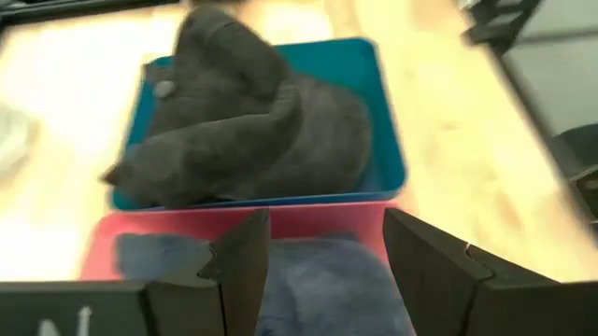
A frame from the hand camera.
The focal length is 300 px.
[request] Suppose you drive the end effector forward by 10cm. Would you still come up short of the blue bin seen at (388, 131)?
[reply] Yes.
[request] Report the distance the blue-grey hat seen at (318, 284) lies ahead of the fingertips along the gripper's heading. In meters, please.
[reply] About 0.080m.
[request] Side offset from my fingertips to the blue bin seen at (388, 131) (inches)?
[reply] Right by 2.8in.
